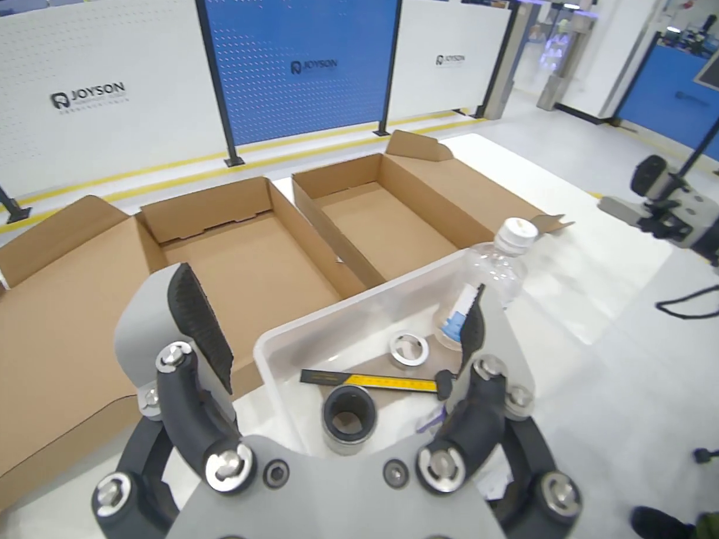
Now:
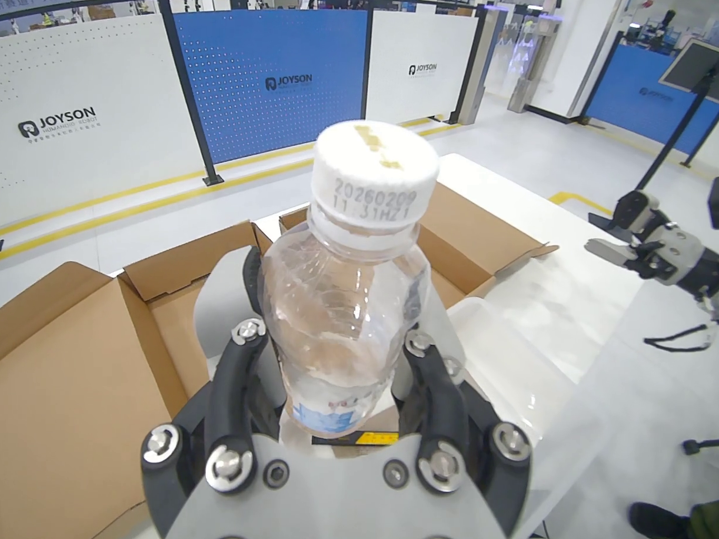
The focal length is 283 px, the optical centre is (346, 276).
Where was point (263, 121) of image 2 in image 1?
[286, 105]
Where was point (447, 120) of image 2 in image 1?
[473, 114]
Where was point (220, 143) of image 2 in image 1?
[243, 125]
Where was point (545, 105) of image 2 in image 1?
[576, 104]
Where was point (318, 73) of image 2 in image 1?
[343, 59]
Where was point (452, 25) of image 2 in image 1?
[483, 15]
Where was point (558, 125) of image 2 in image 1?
[589, 125]
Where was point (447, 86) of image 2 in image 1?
[475, 78]
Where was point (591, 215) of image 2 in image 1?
hidden
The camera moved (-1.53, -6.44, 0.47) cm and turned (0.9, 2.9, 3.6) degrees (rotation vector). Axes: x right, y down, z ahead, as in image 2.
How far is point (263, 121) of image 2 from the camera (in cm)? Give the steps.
Same point in image 1: (286, 105)
Lens distortion: small
With the camera's turn undone = (286, 105) rotated by (-0.9, -2.9, -3.6) degrees = (261, 113)
Parallax in y = 113 - 121 = -8 px, too small to triangulate
Depth: about 221.8 cm
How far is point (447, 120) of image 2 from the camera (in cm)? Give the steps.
Same point in image 1: (473, 114)
Lens distortion: small
With the camera's turn undone = (473, 114) rotated by (-0.9, -2.9, -3.6) degrees = (445, 116)
Parallax in y = 116 - 120 = -4 px, too small to triangulate
Depth: about 366.2 cm
